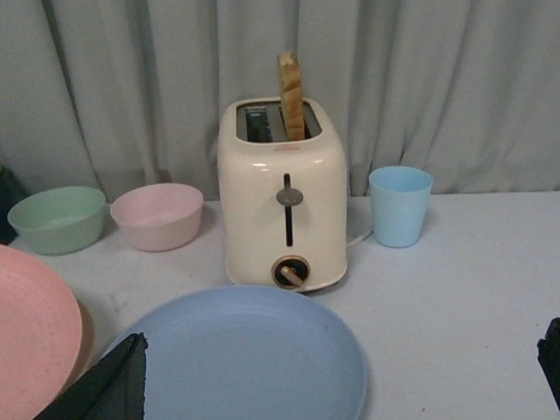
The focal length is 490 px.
The blue plate at (x=242, y=386) and point (x=185, y=225): which one is nearer to the camera?
the blue plate at (x=242, y=386)
What's the range from the camera to point (x=339, y=29)? Round it.
57 centimeters
Point (x=59, y=57) or point (x=462, y=168): which one is farther away from the camera?
point (x=462, y=168)
depth of point (x=538, y=134)
Round it.
67 centimeters
please estimate depth for point (x=239, y=80)
Round it.
62 centimeters
